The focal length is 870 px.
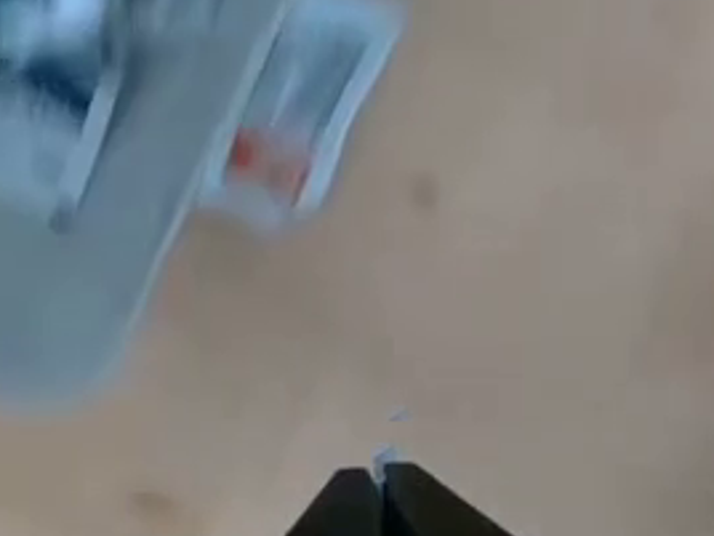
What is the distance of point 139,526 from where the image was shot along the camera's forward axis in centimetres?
26.7

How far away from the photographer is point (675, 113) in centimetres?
22.6

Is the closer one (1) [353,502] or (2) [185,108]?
(1) [353,502]

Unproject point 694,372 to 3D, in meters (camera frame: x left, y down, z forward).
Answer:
(-0.095, 0.030, 0.251)

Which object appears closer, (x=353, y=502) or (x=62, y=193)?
(x=353, y=502)

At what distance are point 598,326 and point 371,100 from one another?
0.089 m

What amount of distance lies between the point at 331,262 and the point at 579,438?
0.092 meters

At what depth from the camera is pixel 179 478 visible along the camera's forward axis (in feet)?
0.854

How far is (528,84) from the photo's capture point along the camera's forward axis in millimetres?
222

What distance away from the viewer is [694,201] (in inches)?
9.20

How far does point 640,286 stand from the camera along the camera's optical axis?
0.242m

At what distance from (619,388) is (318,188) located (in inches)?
4.14

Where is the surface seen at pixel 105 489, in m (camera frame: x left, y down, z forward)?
(0.080, 0.070, 0.261)

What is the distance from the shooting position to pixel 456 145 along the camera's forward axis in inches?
8.94

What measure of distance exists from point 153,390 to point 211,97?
0.088 meters

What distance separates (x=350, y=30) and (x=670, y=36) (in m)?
0.077

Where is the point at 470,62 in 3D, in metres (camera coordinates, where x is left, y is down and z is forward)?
(-0.027, -0.050, 0.220)

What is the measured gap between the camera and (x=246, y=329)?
243mm

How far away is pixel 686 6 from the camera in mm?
217

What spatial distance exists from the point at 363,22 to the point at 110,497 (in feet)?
0.525
